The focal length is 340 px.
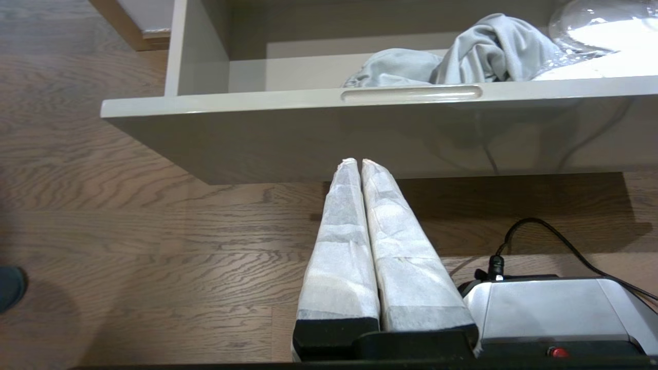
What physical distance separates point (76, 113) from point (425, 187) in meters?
1.056

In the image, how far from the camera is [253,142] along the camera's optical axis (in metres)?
0.364

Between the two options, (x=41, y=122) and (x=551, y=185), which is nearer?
(x=551, y=185)

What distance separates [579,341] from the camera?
0.552m

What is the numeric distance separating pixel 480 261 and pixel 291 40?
0.679 m

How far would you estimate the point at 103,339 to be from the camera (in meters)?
0.833

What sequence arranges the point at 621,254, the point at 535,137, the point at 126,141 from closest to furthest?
the point at 535,137
the point at 621,254
the point at 126,141

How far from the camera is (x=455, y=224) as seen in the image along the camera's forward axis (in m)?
0.863

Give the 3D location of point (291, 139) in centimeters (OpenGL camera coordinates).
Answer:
(-4.0, 5.3, -35.6)

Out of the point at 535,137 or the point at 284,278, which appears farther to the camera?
the point at 284,278

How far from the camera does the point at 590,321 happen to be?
1.833ft

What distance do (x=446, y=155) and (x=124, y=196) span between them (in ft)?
2.916

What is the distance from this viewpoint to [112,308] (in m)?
0.852

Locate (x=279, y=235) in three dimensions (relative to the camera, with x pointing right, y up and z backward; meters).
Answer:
(-0.130, -0.122, -0.876)

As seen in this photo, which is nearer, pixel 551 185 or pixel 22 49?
pixel 551 185

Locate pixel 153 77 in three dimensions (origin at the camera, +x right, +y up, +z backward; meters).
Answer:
(-0.541, 0.343, -1.028)

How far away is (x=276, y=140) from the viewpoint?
35.8cm

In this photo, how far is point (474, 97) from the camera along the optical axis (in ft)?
0.946

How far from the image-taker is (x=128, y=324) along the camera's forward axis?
2.751 feet

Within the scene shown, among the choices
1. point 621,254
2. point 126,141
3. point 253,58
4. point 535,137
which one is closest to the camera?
point 535,137

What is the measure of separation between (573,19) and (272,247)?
75.7 cm

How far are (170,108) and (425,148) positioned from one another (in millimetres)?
269

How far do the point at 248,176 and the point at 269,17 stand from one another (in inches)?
11.60
